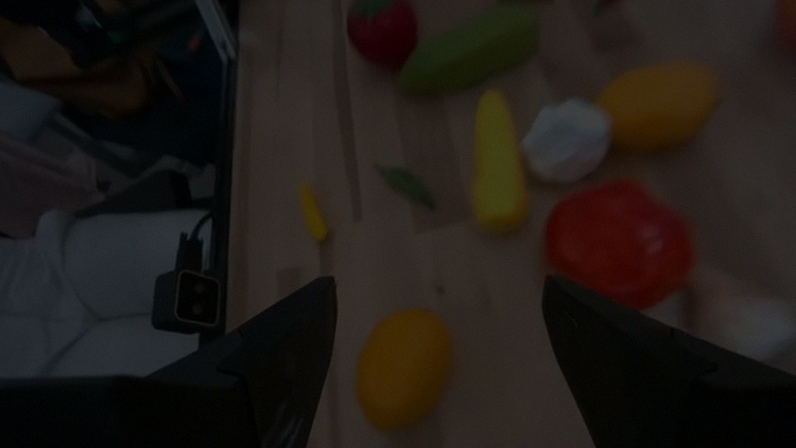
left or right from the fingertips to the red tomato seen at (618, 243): right
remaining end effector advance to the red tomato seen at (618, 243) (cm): 10.7
